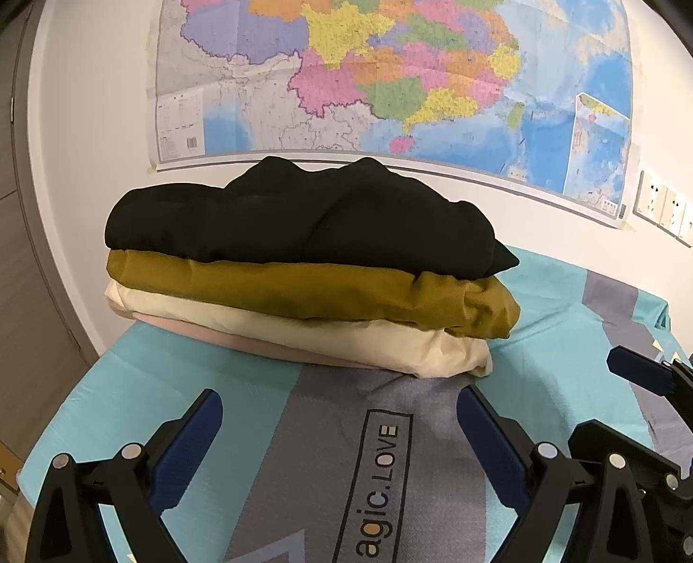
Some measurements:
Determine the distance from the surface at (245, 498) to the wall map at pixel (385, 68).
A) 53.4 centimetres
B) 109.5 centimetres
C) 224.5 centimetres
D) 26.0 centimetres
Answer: A) 53.4 centimetres
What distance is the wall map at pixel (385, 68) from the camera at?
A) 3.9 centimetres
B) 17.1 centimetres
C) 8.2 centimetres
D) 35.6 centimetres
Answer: D) 35.6 centimetres
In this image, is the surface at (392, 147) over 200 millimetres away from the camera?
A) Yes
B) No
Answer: A) Yes
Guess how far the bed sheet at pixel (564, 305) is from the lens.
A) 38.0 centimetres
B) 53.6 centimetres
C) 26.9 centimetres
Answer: A) 38.0 centimetres
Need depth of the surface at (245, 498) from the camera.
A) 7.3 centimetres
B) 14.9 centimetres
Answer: B) 14.9 centimetres
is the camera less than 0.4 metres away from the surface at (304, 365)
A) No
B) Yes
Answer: B) Yes
